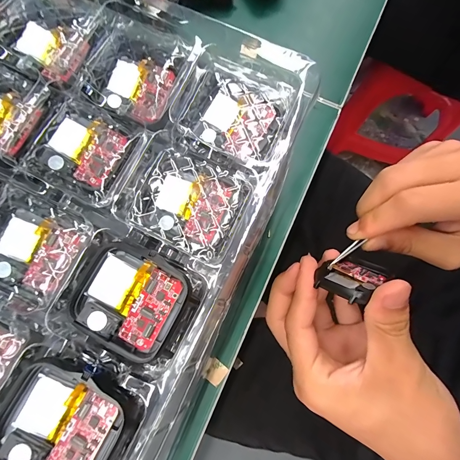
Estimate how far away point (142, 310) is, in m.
0.111
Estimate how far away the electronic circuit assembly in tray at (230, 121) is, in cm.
14.1
